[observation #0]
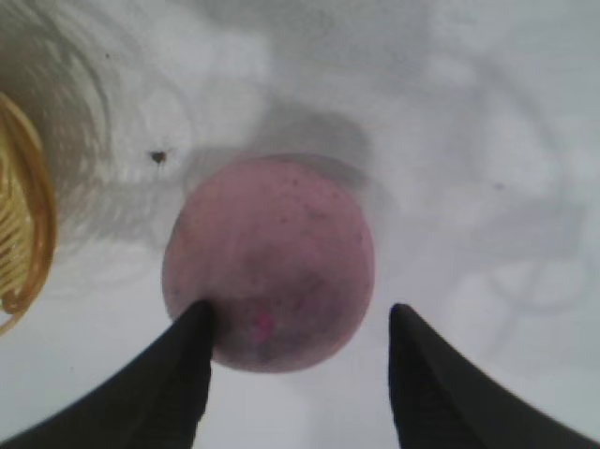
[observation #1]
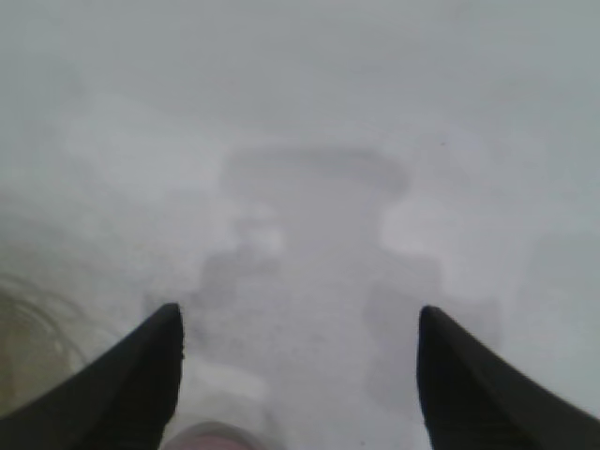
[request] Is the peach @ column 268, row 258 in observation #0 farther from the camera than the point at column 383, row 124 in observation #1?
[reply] no
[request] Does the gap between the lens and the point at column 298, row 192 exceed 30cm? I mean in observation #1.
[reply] no
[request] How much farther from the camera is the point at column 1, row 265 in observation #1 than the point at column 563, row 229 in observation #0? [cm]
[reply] 8.0
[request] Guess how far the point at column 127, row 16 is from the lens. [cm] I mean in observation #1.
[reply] 23.2
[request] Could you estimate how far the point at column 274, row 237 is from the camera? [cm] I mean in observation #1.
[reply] 22.2
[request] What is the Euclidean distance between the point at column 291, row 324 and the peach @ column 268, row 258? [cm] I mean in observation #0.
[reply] 1.8
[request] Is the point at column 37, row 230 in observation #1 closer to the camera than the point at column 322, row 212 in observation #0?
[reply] no
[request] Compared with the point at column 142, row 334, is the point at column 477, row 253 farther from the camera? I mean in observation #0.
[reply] no
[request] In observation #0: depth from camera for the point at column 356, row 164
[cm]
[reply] 14.7
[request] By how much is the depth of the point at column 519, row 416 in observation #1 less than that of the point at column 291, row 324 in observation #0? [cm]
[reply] 4.5
